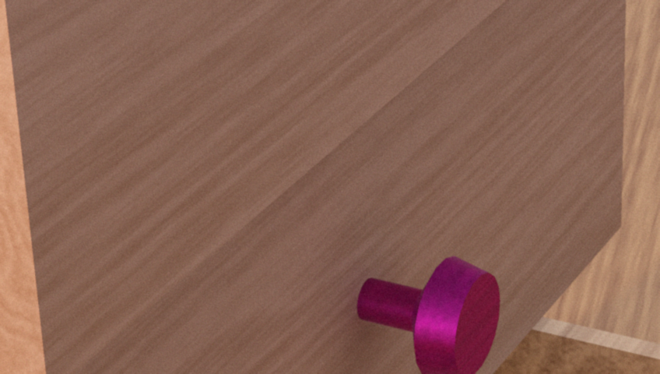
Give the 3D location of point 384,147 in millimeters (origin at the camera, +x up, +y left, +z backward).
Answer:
(9, -12, -531)

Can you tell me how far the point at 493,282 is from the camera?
53.0 cm

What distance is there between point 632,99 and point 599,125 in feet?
2.441

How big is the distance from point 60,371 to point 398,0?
12.1cm

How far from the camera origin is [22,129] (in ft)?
1.156

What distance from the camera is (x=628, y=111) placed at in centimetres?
137.5

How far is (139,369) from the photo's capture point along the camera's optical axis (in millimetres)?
452

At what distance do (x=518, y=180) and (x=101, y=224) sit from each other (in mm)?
246

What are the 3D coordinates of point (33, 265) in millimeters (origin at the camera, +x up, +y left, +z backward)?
(-12, 46, -362)

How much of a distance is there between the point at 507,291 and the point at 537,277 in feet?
0.065

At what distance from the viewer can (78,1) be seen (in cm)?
35.9

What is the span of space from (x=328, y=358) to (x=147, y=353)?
0.081 m

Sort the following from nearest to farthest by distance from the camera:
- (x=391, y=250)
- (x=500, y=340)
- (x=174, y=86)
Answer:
(x=174, y=86), (x=391, y=250), (x=500, y=340)

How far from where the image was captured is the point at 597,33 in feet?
2.095

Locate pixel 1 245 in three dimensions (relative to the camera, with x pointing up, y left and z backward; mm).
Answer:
(-9, 51, -364)

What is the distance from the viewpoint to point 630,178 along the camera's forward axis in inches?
51.18

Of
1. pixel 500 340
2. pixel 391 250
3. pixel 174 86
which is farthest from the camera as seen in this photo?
pixel 500 340

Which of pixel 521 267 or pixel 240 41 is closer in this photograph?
pixel 240 41

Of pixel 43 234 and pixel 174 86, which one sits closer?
pixel 43 234

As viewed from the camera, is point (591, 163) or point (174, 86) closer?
point (174, 86)

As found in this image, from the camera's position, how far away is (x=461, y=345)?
52.0 centimetres

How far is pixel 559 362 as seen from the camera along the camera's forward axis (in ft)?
2.315

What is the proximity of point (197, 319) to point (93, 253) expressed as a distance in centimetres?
9.4
